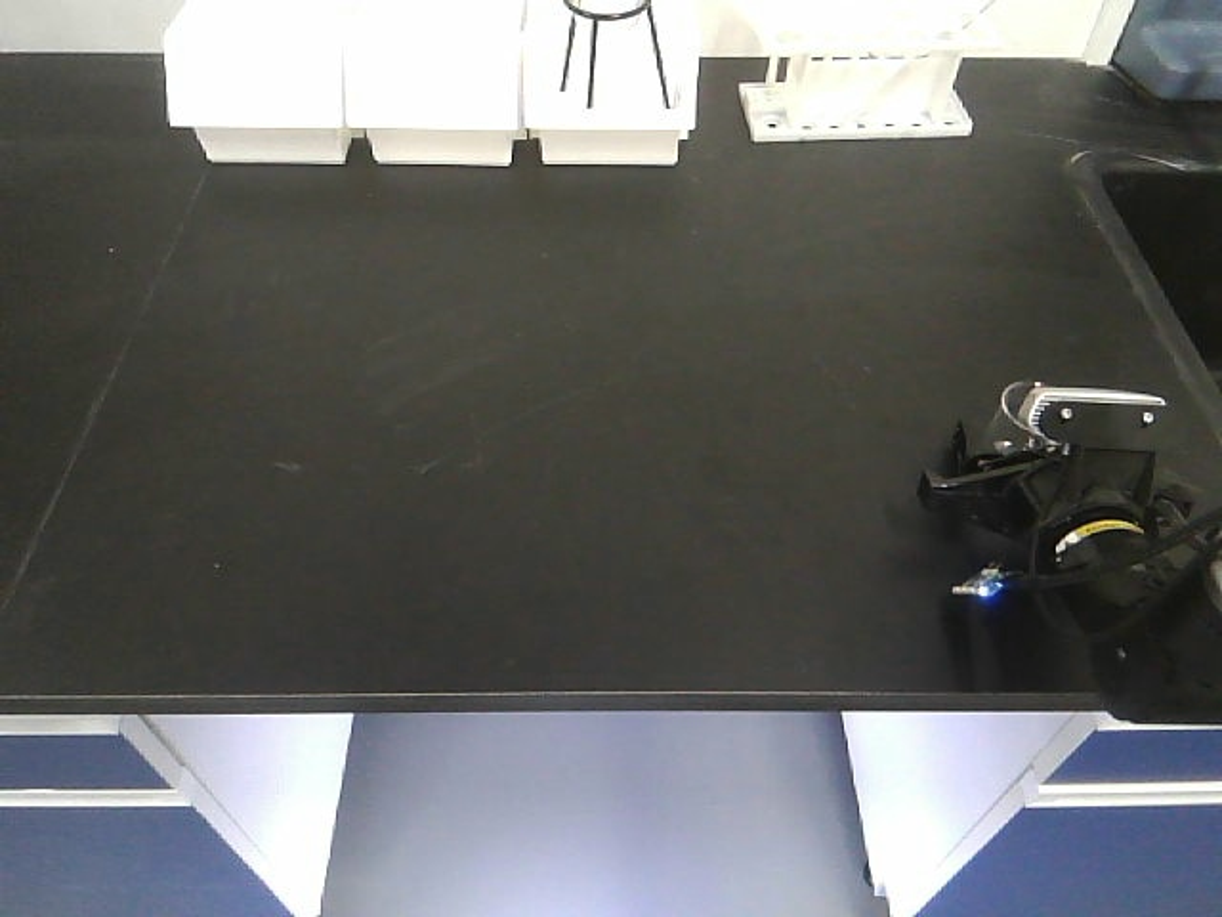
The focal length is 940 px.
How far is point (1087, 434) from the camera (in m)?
0.53
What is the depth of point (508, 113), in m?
0.85
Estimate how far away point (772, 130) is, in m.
0.94
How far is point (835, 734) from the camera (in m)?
1.34
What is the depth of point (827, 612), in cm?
59.1
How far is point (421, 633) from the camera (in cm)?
58.2
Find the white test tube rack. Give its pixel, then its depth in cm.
(852, 69), 92.0 cm
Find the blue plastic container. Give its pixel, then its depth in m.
(1171, 48), 0.962 m
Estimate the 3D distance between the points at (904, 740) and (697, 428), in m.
0.57
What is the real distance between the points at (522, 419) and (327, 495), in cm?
14.9
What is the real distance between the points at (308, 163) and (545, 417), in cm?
40.3
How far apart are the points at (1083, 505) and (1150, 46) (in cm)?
67.8
